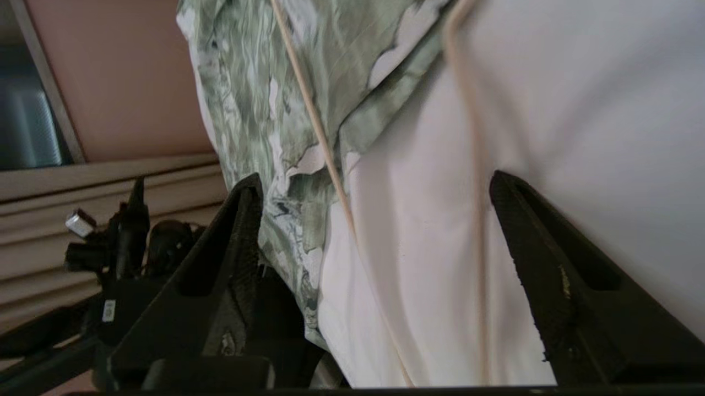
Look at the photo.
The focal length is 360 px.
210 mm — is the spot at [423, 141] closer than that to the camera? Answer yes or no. yes
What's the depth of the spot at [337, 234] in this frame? 241 mm
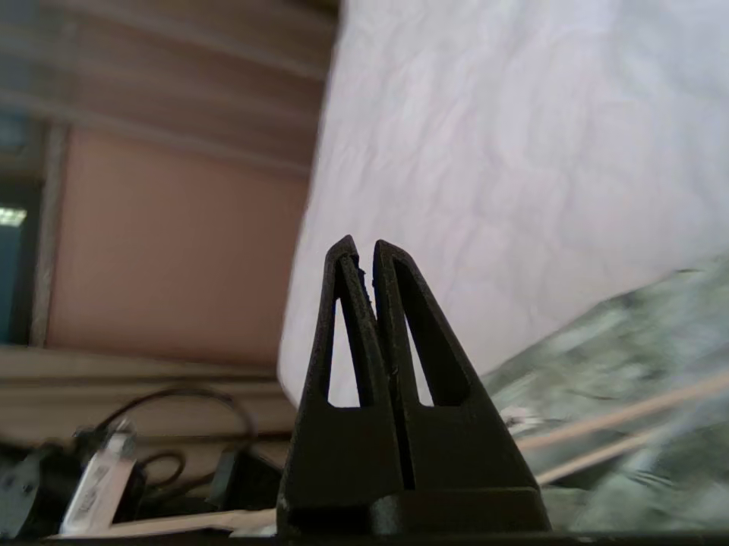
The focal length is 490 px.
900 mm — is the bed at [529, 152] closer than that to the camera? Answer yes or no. yes
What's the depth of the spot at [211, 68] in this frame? 1457 mm
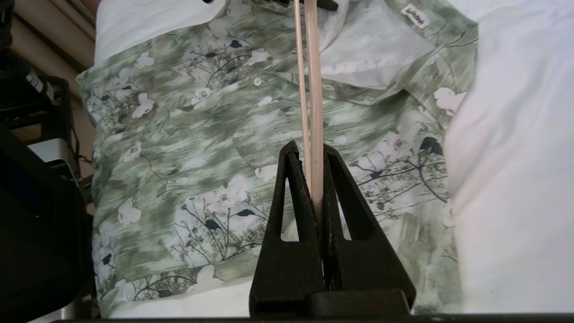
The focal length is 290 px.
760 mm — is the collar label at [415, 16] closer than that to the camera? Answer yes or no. yes
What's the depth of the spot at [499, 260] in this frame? 249 mm
